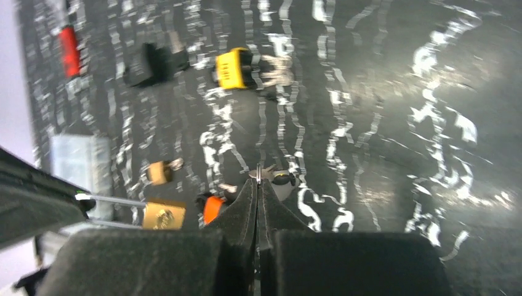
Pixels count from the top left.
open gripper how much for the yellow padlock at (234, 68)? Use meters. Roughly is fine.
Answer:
0.05 meters wide.
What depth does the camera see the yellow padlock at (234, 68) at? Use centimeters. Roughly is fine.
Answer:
Close to 33 centimeters.
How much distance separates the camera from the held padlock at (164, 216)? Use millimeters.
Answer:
183 millimeters, roughly.
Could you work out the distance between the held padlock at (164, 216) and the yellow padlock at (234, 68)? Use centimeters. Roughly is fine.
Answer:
Close to 21 centimeters.
